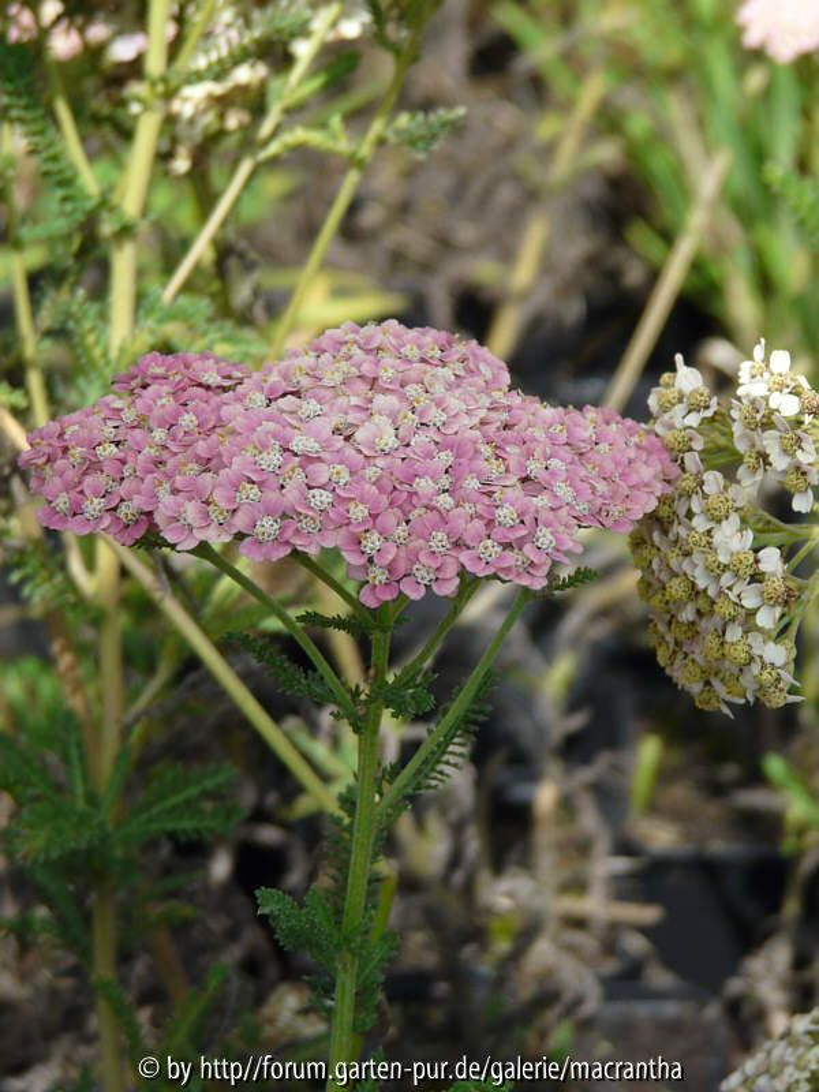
The 3D distance between the spot at (210, 468) and the green plant stalk at (344, 193) comes to 10.5 centimetres.
In this image, the depth of the thick hairy stem at (356, 868) is roughly 28.1 centimetres.
From the thick hairy stem at (356, 868) to the spot at (169, 388) it is 6.5 centimetres.
For the green plant stalk at (344, 193) versus the spot at (537, 527), closer to the camera is the spot at (537, 527).
